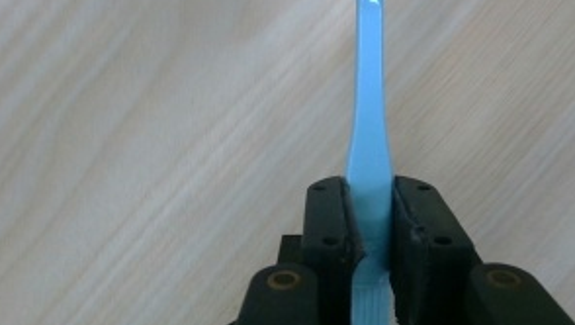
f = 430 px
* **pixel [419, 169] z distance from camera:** 5 inches
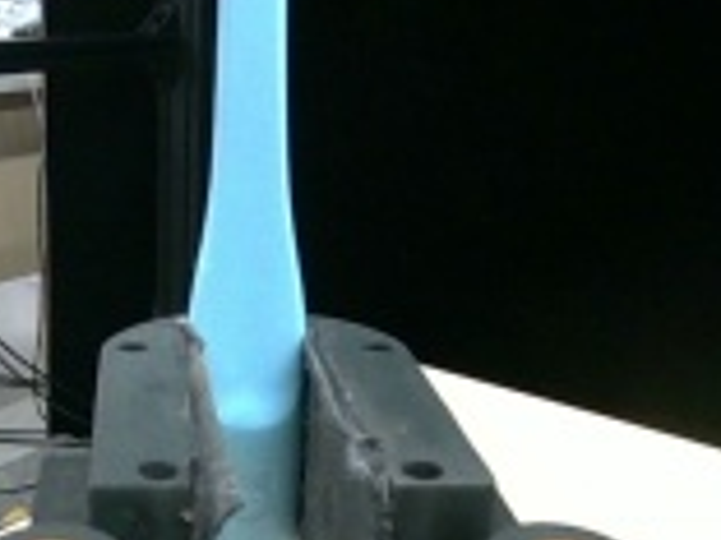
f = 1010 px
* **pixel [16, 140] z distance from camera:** 64 inches
